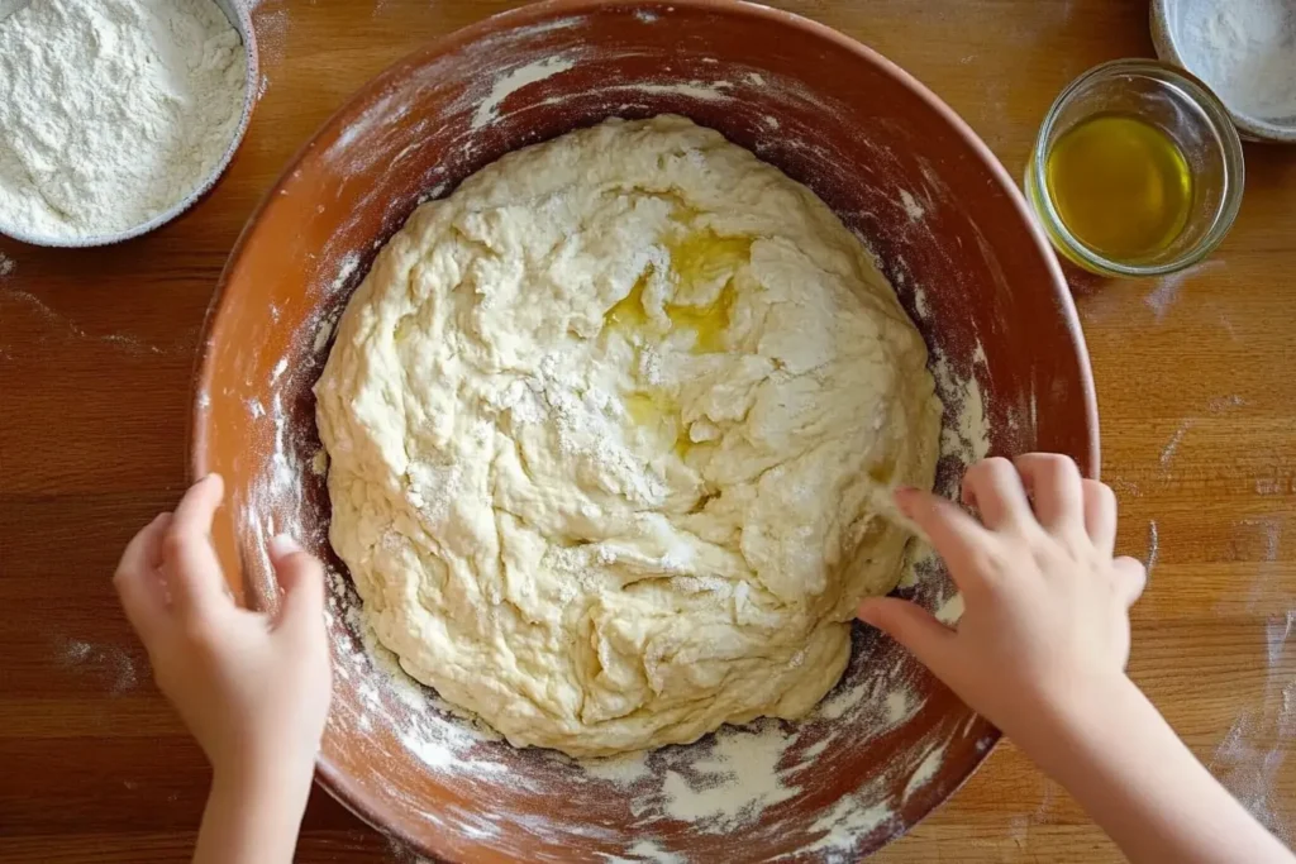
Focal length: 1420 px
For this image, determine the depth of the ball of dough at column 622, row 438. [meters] It's about 0.609 m away.
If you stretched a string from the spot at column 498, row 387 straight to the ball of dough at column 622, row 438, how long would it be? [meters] They're about 0.057 m apart.
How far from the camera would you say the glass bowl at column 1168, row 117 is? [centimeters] It's 62.4 cm away.
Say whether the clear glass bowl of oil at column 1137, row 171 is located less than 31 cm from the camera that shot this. No
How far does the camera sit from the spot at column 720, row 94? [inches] 23.6 in from the camera.
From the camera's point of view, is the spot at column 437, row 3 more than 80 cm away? No
